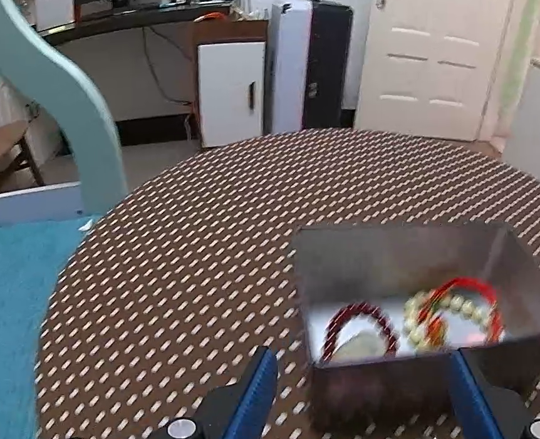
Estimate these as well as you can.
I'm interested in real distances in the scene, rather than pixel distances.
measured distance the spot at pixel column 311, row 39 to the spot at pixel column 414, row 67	79 centimetres
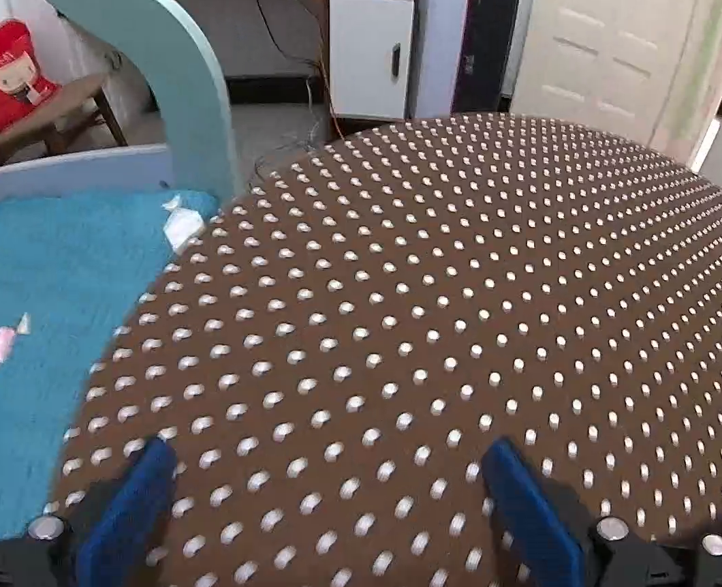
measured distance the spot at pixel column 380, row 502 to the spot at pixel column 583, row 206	20 centimetres
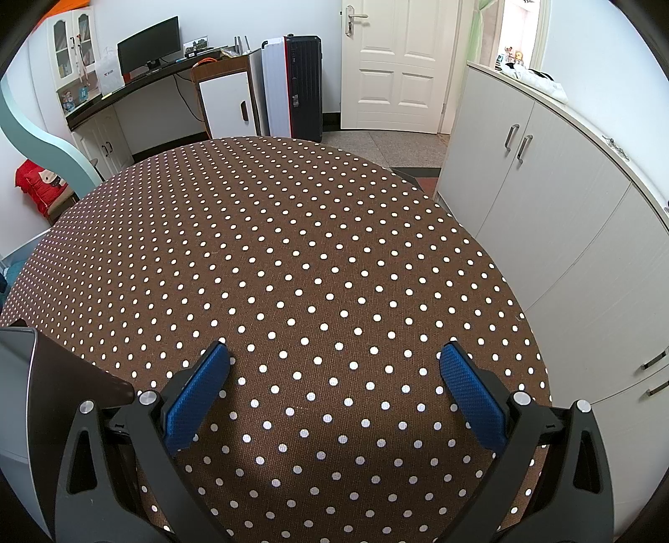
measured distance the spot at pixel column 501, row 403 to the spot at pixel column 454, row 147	117 centimetres
